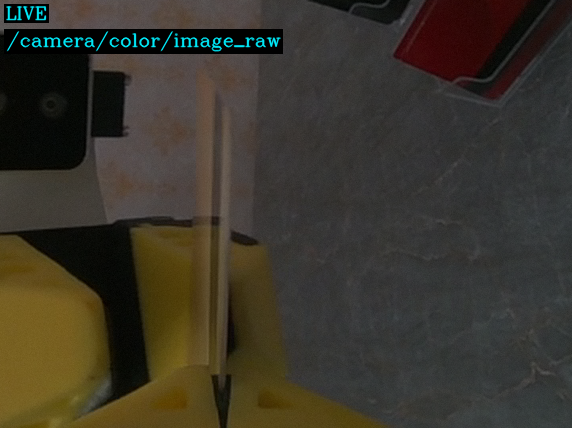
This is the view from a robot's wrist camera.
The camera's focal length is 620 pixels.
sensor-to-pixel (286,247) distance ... 61.8 centimetres.
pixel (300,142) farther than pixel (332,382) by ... 8.0 centimetres.
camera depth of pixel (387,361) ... 43.4 centimetres.
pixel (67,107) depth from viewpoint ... 18.6 centimetres.
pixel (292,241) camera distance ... 60.5 centimetres.
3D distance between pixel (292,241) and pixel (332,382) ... 14.5 centimetres.
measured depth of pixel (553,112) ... 29.7 centimetres.
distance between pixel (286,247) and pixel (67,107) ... 44.2 centimetres.
